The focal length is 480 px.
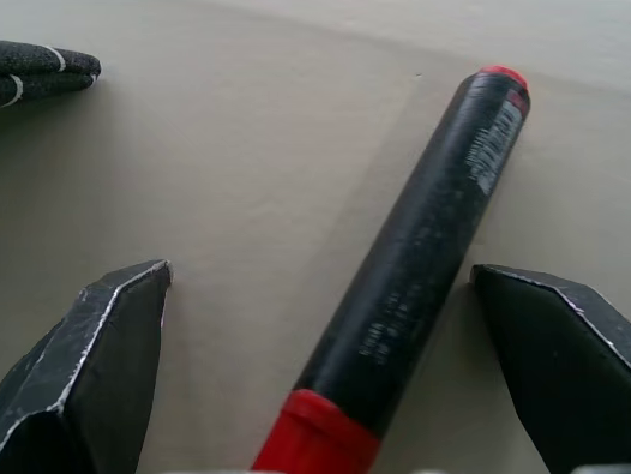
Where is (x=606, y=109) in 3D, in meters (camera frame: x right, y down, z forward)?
(0.074, -0.033, 0.124)

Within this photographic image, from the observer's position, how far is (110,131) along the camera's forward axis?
12.2 centimetres

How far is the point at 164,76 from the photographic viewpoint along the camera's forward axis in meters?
0.13

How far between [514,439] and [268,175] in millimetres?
76

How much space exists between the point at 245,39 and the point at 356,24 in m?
0.03

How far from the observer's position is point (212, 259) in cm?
10.6

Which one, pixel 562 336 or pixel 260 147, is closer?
pixel 562 336

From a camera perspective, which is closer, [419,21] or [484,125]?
[484,125]

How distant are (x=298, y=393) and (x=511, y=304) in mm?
41

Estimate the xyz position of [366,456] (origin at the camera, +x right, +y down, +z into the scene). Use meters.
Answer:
(0.008, 0.037, 0.080)

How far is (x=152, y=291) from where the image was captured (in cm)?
8.3

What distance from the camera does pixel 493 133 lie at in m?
0.10

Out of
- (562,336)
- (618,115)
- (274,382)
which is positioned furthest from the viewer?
(618,115)

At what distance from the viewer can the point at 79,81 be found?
0.403 ft

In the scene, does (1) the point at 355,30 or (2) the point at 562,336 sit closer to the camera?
(2) the point at 562,336

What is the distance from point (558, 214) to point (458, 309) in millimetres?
33

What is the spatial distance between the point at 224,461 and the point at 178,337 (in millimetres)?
26

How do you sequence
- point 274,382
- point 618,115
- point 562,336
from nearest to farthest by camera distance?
point 562,336
point 274,382
point 618,115

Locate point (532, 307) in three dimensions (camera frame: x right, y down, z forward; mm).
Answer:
(36, 12, 82)

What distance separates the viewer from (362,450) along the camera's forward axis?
0.08m

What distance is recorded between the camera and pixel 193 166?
116mm

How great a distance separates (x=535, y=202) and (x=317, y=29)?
0.07 meters

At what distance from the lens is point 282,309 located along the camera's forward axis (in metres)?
0.10
